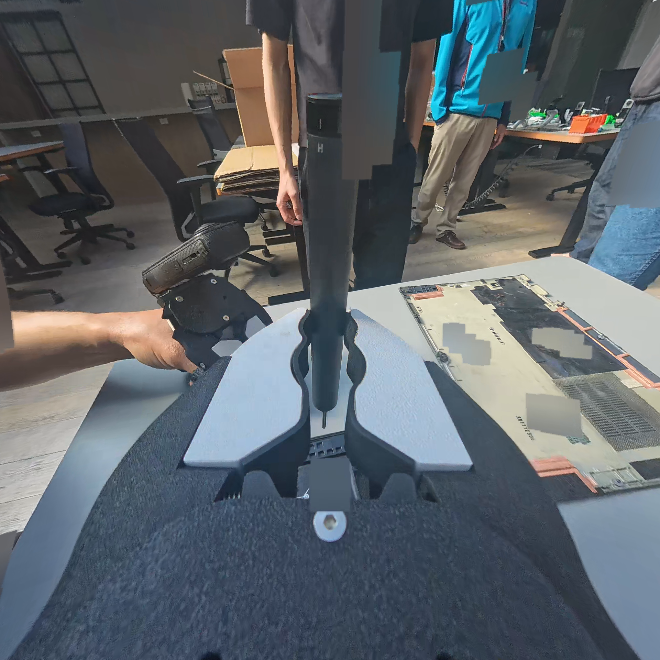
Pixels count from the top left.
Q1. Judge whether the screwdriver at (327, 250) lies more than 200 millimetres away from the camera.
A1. No

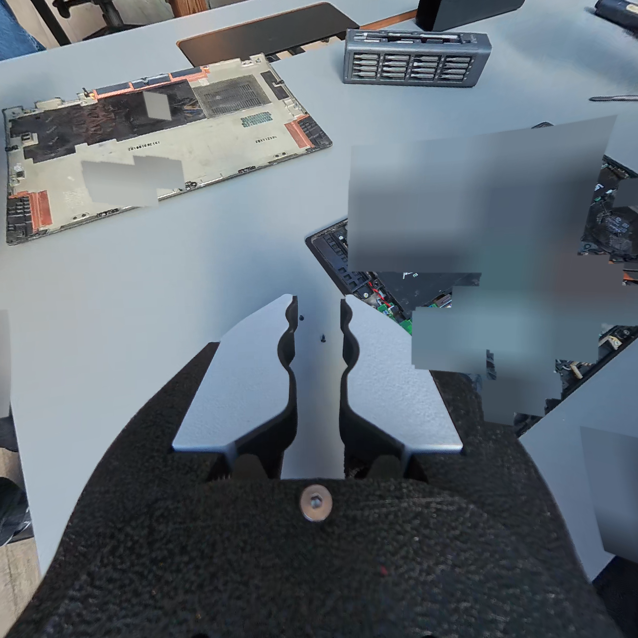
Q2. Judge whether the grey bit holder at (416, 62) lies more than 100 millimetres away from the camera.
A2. Yes

